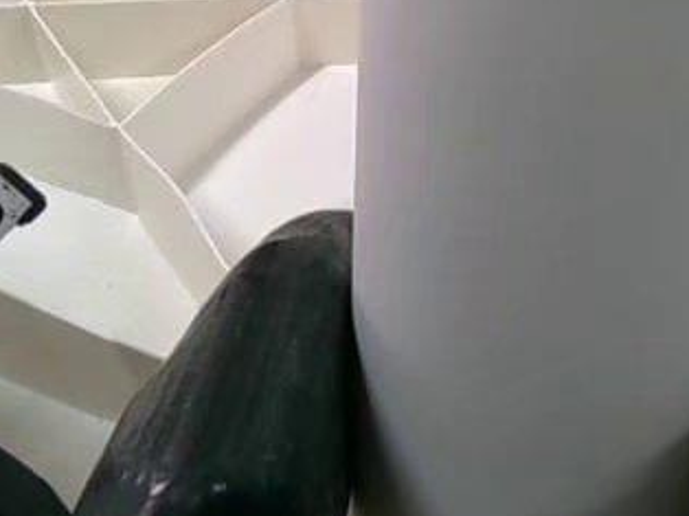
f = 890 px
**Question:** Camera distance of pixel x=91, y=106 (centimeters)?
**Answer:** About 31.3cm

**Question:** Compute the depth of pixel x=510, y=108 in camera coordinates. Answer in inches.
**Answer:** About 2.1in

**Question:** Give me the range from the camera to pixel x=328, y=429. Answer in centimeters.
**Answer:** About 6.6cm

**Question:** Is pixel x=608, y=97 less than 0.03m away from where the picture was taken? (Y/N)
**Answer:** N

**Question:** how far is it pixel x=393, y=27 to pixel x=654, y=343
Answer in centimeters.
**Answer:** About 2.8cm

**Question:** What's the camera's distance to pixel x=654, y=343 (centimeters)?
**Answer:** About 6.0cm

